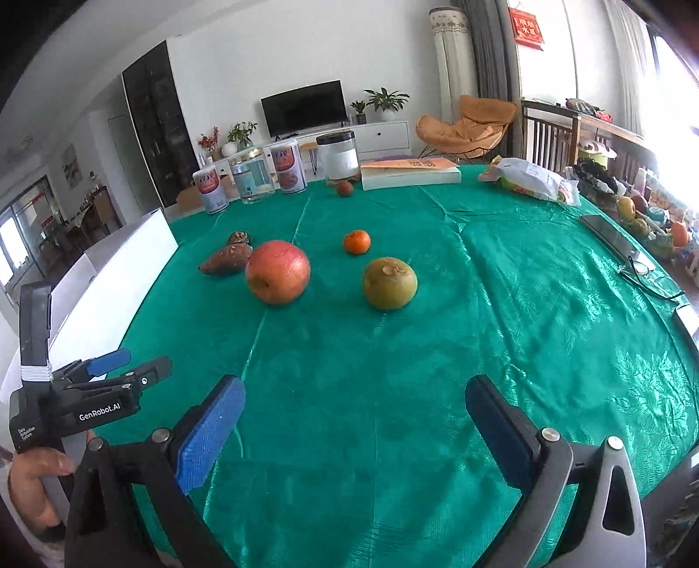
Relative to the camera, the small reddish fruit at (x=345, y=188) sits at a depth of 499 mm.
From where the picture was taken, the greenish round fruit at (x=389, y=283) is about 245 mm away.
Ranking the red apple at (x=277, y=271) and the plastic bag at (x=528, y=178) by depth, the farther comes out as the plastic bag.
